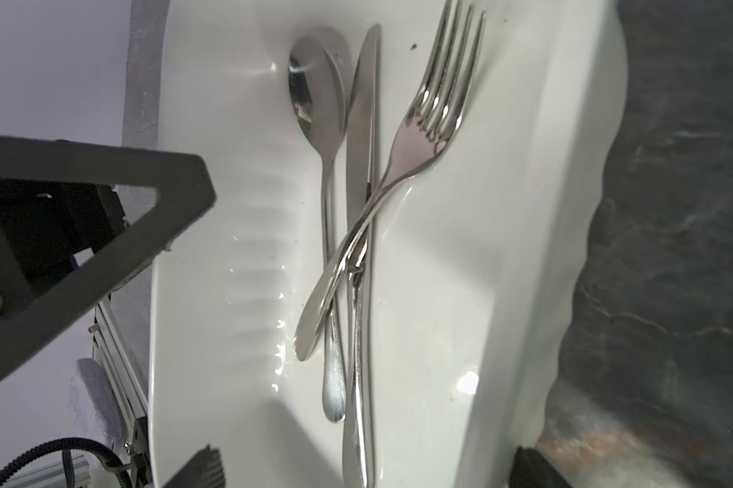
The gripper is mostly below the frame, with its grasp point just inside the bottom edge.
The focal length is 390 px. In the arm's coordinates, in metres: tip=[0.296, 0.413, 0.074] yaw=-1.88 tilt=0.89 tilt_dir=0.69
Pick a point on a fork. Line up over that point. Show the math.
Fork: pixel (435, 116)
Where the gripper would land: (482, 399)
Offset right in the picture: about -0.018 m
Offset up in the picture: about 0.092 m
Picture right, in the arm's axes = (cos(yaw), sin(yaw)) = (cos(-1.88), sin(-1.88)) = (-0.304, -0.953)
Picture up, in the arm's axes = (-sin(yaw), cos(yaw)) = (0.953, -0.304)
Move = offset right * picture right + offset up * picture up = -0.018 * (-0.304, -0.953) + 0.092 * (0.953, -0.304) = (0.093, -0.011) m
Goal = tip + move = (0.296, 0.413) + (0.093, -0.011) = (0.389, 0.402) m
Distance to move = sqrt(0.093^2 + (-0.011)^2) = 0.094 m
Lined up to begin with (within 0.02 m)? 0.094 >= 0.02, so no
